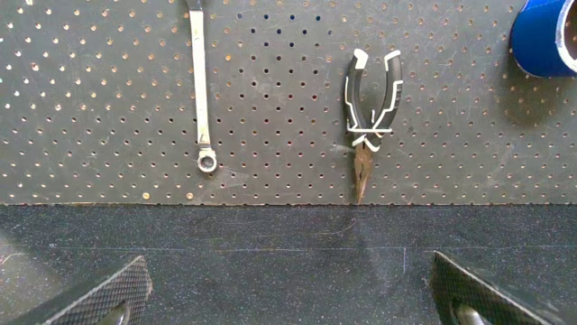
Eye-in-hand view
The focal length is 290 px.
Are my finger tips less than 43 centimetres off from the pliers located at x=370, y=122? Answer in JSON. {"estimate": true}
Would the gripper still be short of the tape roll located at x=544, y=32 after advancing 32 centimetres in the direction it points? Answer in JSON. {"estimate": false}
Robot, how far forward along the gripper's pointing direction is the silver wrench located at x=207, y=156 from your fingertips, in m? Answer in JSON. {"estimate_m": 0.220}
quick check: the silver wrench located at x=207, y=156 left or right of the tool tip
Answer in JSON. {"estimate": "left"}
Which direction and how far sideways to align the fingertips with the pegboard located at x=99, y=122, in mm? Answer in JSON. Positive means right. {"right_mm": -214}
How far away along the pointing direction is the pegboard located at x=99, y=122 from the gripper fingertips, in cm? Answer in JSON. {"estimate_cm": 21.9}
